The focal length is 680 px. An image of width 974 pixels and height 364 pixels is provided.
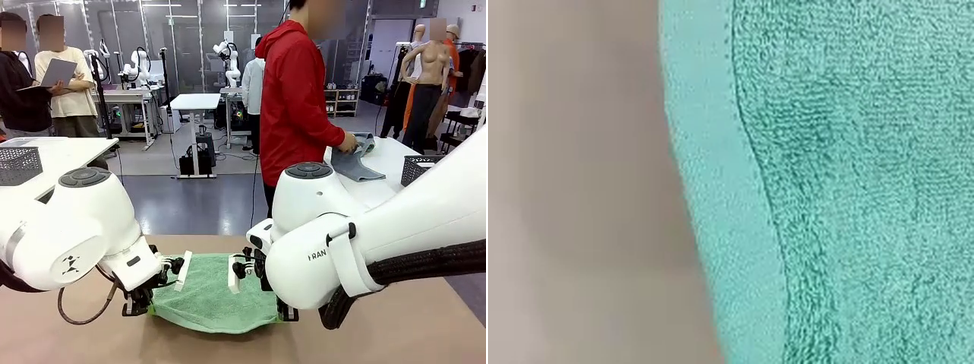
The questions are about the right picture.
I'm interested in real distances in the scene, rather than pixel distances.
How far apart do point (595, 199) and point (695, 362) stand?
60 mm

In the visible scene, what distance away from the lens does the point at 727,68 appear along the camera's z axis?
0.564 ft

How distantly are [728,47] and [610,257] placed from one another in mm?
72

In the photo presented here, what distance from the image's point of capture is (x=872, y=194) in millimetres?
181

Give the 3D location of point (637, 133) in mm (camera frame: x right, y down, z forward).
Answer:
(-26, -14, 192)

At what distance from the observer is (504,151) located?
0.620 ft

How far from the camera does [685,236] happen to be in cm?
19.9

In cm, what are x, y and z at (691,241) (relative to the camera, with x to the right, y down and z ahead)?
(-1.2, 1.7, 19.9)

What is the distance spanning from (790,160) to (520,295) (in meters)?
0.091

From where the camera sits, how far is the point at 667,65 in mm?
174

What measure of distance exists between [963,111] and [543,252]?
0.127 m

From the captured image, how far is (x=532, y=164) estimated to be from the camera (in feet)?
0.626

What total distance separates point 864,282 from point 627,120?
80mm

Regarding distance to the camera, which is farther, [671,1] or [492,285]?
[492,285]

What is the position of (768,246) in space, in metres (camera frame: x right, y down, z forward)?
(0.009, 0.015, 0.163)

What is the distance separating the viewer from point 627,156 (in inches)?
7.58

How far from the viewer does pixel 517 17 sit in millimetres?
182

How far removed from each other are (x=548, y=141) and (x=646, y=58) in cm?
3.6

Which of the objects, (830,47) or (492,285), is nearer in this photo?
(830,47)

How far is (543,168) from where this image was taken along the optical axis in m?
0.191

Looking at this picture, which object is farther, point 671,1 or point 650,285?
point 650,285
